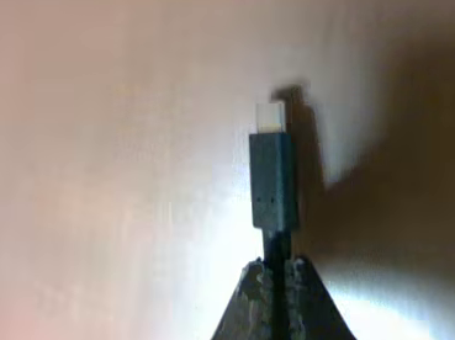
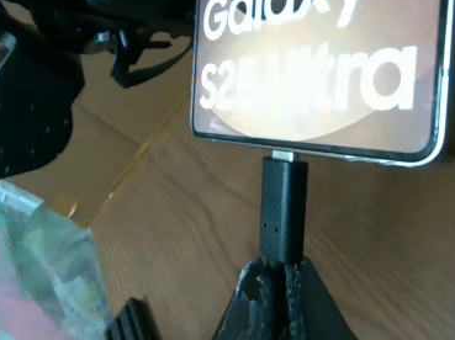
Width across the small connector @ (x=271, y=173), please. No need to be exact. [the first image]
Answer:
1 centimetre
